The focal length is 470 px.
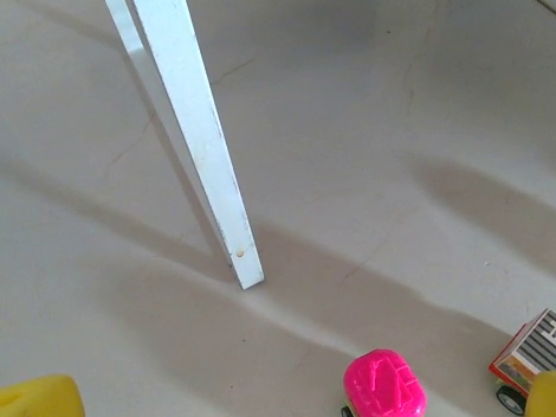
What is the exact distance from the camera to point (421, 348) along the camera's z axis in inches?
7.96

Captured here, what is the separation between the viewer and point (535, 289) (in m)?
0.214

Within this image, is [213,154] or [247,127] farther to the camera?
[247,127]

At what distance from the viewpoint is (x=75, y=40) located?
0.345 metres

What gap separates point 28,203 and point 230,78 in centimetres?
14.3

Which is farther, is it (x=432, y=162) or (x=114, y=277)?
(x=432, y=162)

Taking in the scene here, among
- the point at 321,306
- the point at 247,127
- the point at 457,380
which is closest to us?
the point at 457,380

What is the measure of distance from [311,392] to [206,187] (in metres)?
0.101

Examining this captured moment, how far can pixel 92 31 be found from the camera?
35.0 centimetres

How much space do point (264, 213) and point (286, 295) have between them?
49 millimetres

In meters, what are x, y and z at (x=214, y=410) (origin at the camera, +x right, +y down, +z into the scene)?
(-0.027, 0.086, 0.195)

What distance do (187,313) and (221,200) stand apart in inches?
3.07

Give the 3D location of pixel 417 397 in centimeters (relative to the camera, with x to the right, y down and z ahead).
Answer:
(4.9, 6.7, 16.1)

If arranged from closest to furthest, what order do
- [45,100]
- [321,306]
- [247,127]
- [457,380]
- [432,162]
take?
[457,380] < [321,306] < [432,162] < [247,127] < [45,100]

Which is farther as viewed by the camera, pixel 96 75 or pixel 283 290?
pixel 96 75

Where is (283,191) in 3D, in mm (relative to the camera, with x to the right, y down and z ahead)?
(3, -9, 257)

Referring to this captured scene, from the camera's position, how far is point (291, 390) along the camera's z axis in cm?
19.7

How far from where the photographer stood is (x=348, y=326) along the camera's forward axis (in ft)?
0.692

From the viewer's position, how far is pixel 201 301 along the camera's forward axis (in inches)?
8.79

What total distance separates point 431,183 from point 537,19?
6.76 inches

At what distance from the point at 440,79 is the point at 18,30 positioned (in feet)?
1.013

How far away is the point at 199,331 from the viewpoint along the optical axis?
8.48 inches

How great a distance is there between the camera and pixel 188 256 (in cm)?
23.8
